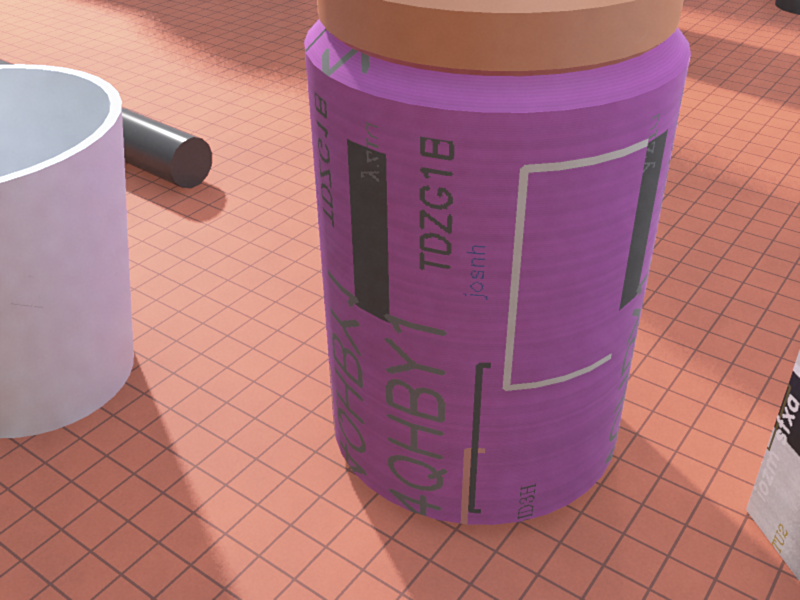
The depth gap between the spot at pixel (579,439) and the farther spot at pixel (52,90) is 5.4cm.
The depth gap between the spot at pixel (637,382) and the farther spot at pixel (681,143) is 15.1cm.
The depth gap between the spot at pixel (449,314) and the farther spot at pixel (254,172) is 22.6cm.
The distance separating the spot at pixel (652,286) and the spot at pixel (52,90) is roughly 23.0cm.
